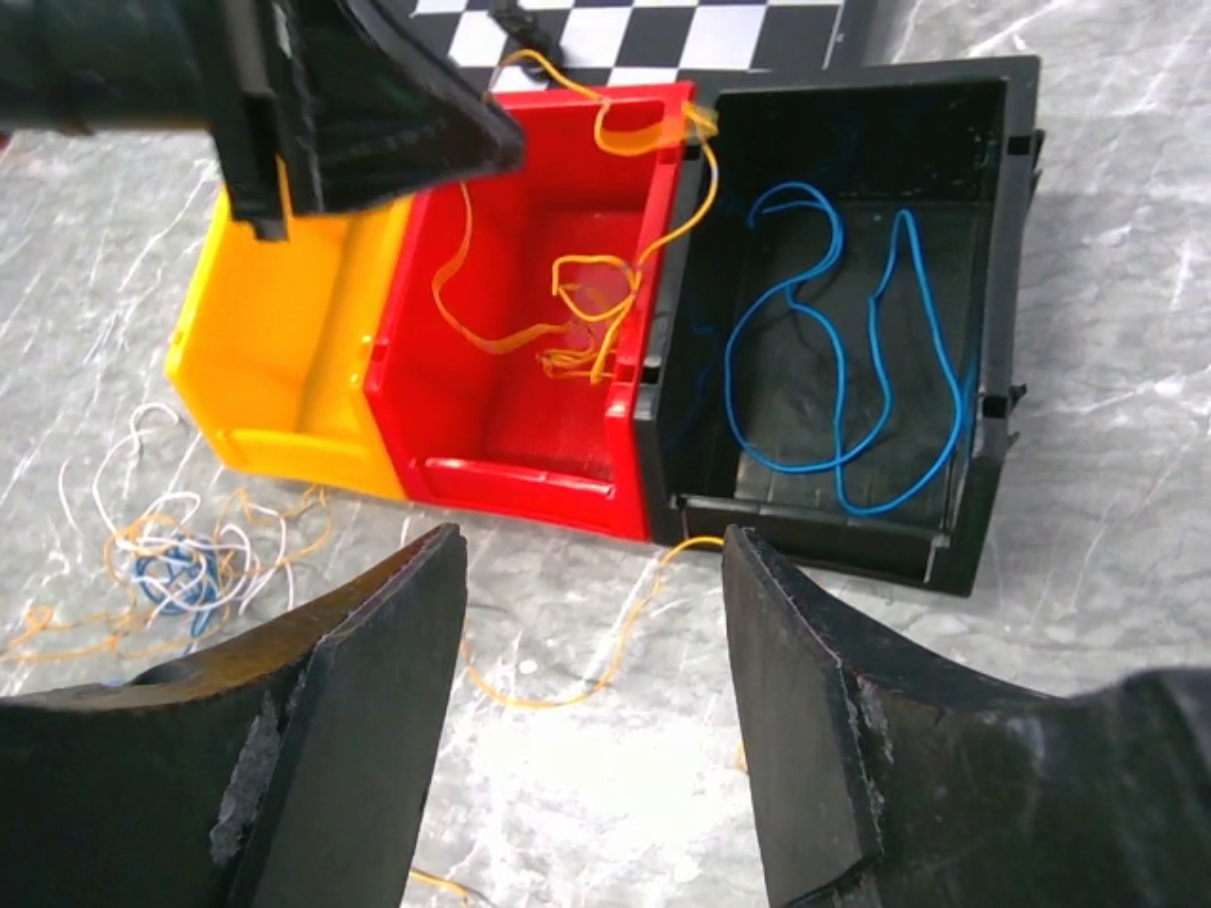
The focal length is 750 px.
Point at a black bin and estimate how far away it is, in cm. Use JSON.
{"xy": [931, 140], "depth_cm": 28.3}
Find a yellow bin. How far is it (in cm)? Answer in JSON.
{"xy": [279, 320], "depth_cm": 40.4}
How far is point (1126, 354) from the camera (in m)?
0.29
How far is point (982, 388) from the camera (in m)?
0.23
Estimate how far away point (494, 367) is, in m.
0.38
